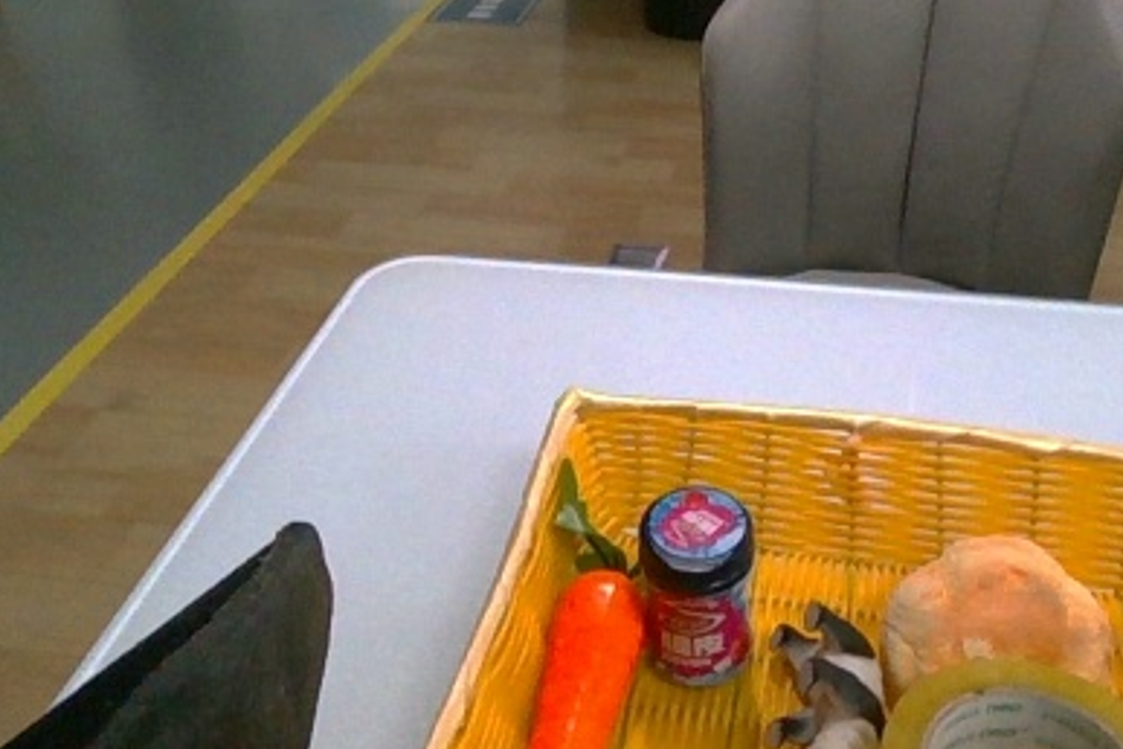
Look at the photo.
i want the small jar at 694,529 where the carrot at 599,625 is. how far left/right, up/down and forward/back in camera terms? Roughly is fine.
4 cm to the left, 4 cm down, 2 cm forward

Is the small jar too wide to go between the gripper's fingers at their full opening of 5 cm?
nope

